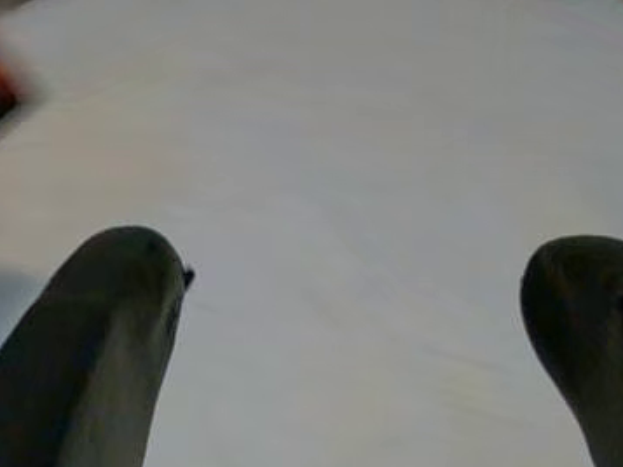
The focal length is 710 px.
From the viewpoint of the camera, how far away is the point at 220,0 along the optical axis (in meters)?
0.844

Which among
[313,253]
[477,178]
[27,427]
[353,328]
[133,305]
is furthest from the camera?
[477,178]

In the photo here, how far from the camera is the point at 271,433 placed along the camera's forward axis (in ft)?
1.030

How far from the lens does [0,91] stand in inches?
12.19

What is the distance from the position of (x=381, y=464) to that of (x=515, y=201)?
0.875 ft

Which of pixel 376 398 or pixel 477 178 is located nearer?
pixel 376 398

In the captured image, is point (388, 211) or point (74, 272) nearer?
point (74, 272)

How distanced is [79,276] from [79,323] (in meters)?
0.013

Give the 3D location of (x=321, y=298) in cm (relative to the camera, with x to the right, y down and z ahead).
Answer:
(0.6, 3.6, 39.3)

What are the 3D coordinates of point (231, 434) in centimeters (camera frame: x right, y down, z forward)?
(-3.5, 8.7, 31.0)

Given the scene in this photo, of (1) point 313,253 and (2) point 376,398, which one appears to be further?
(1) point 313,253

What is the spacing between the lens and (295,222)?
45.6 cm

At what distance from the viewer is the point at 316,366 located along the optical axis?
1.147 feet

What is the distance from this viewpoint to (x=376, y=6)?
2.879 ft

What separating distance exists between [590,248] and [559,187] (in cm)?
47.3

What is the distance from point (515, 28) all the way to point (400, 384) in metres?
0.649

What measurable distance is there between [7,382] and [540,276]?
69mm

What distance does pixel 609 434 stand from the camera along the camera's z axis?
3.36 inches

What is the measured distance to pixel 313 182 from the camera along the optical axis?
1.651ft

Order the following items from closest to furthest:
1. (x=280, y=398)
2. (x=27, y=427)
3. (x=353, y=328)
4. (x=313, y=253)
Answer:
1. (x=27, y=427)
2. (x=280, y=398)
3. (x=353, y=328)
4. (x=313, y=253)

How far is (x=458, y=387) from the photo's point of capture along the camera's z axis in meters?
0.350

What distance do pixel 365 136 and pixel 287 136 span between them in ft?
0.215

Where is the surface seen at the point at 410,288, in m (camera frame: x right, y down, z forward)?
(0.057, 0.032, 0.412)
